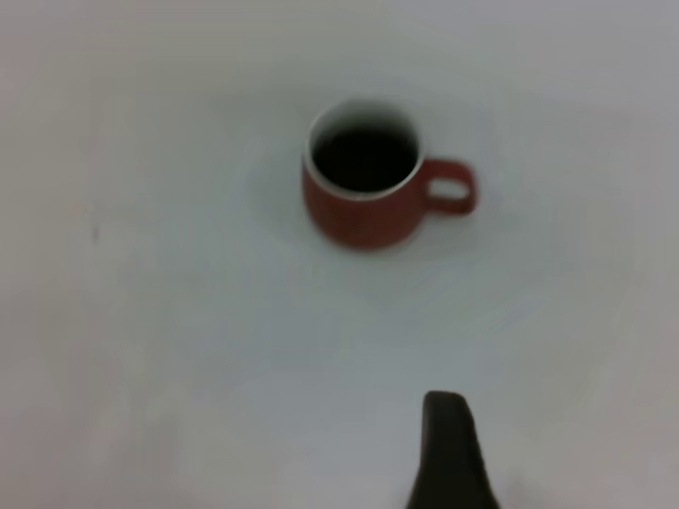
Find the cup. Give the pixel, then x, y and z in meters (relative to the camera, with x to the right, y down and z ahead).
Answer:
(360, 212), at (0.018, -0.032, 0.431)

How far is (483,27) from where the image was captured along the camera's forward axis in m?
0.575

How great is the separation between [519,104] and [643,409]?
0.258 m

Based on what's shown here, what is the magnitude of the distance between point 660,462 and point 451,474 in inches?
15.81

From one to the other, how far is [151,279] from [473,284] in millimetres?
243

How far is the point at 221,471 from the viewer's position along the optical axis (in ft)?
1.429

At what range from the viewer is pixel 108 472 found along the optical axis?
43.8 cm

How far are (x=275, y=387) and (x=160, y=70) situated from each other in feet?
0.986

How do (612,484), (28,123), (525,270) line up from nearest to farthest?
(612,484), (525,270), (28,123)

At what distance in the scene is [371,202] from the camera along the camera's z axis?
417mm

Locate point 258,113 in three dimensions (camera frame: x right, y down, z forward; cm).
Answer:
(-6.4, -12.4, 54.7)

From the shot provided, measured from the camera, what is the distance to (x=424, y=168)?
44.6cm

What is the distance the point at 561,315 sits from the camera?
468mm

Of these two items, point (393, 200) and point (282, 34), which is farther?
point (282, 34)

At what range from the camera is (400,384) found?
1.486 ft

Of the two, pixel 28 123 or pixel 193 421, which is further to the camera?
pixel 28 123

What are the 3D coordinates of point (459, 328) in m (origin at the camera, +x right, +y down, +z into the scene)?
(0.091, 0.049, 0.467)

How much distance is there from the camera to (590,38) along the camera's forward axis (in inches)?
22.22
